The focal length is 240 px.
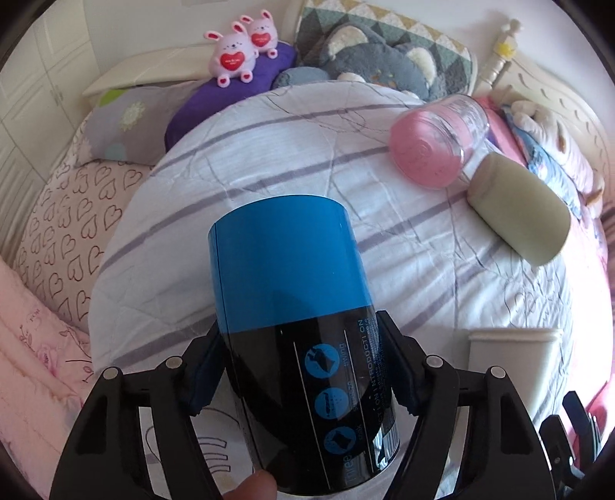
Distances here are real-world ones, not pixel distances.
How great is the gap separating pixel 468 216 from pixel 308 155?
0.507 ft

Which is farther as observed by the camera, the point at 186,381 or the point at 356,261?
the point at 356,261

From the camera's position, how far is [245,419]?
67mm

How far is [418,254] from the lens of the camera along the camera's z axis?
0.153 metres

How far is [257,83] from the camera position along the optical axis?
472 millimetres

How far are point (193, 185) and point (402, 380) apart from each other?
16.6 cm

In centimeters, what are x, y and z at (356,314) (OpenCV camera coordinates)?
(1.8, 2.0, 7.4)

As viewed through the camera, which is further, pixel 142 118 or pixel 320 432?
pixel 142 118

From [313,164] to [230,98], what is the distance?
41.3cm

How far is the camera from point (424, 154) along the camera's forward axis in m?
0.155

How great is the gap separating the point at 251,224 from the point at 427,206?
153mm

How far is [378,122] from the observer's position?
0.207 m

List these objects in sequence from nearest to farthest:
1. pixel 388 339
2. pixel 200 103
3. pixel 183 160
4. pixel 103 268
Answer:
pixel 388 339, pixel 103 268, pixel 183 160, pixel 200 103

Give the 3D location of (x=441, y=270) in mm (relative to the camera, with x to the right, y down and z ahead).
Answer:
(102, 13, 151)

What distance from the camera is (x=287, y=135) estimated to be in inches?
7.09

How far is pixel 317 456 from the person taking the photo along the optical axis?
0.176ft

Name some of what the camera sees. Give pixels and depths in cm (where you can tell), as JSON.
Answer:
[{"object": "blue-and-black cup", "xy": [300, 330], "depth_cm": 6.7}, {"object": "round striped table", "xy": [269, 160], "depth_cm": 16.6}, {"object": "heart-print cover", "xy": [57, 239]}]

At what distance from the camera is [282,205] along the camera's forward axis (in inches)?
3.29
